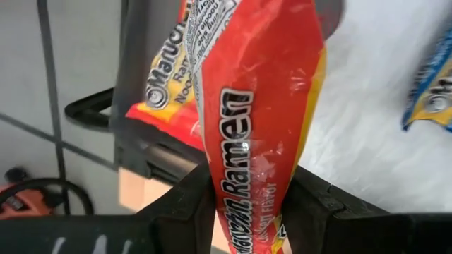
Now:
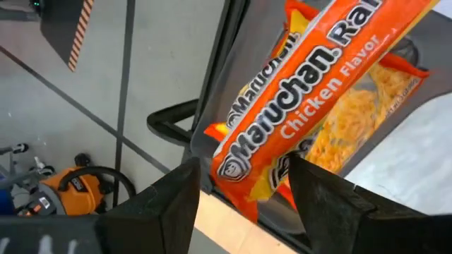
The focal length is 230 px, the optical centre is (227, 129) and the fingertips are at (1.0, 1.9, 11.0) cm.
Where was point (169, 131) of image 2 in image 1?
[95, 121]
